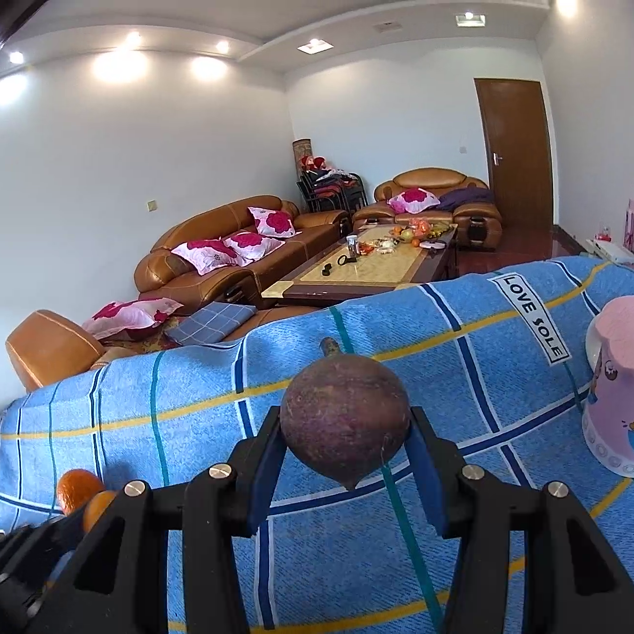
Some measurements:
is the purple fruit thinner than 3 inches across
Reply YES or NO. YES
